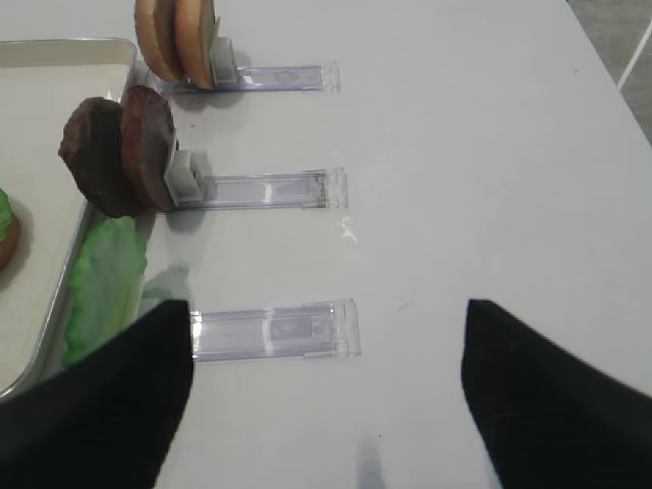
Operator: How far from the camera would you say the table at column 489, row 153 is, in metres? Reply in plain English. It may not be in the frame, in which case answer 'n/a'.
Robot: The camera sees the table at column 489, row 153 at a depth of 0.422 m.
